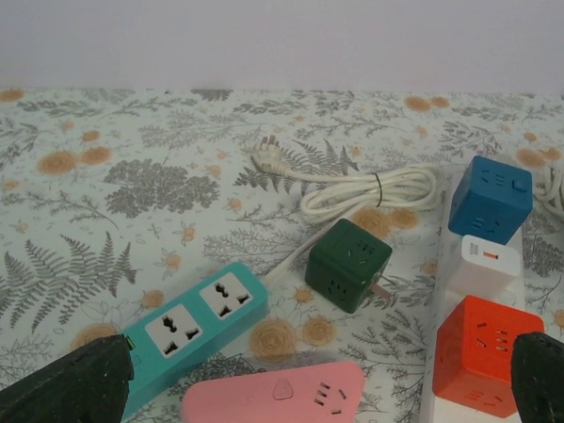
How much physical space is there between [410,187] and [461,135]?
17.9cm

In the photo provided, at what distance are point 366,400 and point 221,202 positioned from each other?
251 mm

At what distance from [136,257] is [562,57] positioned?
2.244ft

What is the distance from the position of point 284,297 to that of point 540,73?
0.572 m

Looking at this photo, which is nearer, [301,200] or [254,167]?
[301,200]

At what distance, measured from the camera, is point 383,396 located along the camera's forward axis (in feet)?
1.086

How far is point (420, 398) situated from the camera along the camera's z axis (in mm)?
331

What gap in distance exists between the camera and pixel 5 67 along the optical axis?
1.810ft

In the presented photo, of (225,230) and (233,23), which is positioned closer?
(225,230)

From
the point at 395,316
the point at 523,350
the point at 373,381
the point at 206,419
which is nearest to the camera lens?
the point at 523,350

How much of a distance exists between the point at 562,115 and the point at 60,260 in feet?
2.396

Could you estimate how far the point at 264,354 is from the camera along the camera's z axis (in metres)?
0.350

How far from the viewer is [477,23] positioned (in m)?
0.555

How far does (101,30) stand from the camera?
0.525 meters

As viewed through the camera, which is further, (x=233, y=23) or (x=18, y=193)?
(x=233, y=23)

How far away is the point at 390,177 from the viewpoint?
44.8 centimetres

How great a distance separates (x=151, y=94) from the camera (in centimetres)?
58.4

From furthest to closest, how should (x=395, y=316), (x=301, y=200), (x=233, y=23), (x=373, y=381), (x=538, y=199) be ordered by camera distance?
(x=233, y=23), (x=538, y=199), (x=301, y=200), (x=395, y=316), (x=373, y=381)

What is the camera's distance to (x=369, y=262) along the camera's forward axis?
349 mm

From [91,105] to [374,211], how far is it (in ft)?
1.302

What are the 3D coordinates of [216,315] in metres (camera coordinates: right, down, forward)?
(-0.053, 0.085, 0.339)

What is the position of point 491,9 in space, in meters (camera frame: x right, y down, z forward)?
(0.292, -0.281, 0.542)

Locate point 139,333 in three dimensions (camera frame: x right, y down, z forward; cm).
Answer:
(-11.0, 9.5, 32.5)
